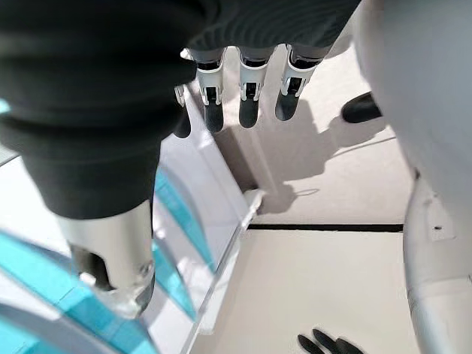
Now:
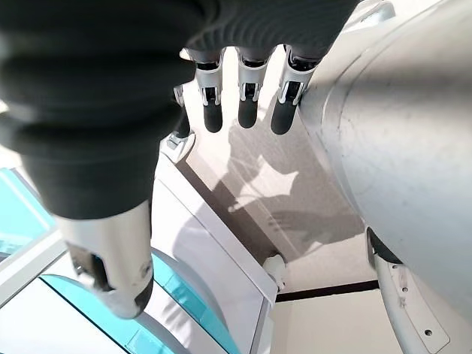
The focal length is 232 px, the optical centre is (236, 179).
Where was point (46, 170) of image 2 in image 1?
on the gripper
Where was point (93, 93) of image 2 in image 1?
on the gripper
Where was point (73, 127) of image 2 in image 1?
on the gripper
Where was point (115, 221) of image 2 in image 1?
on the gripper
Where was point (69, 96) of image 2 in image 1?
on the gripper
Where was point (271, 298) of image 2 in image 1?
[245, 223]
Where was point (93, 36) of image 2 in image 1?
on the gripper
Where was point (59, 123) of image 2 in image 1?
on the gripper
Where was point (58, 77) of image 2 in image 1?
on the gripper
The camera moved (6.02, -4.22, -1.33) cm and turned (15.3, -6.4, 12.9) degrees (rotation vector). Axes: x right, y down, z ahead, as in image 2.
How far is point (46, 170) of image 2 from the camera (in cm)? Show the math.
In image 1: it moves with the camera, so can't triangulate
Depth ≈ 4.6 cm
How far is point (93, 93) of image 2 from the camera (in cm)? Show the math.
In image 1: it moves with the camera, so can't triangulate
Depth ≈ 4.1 cm
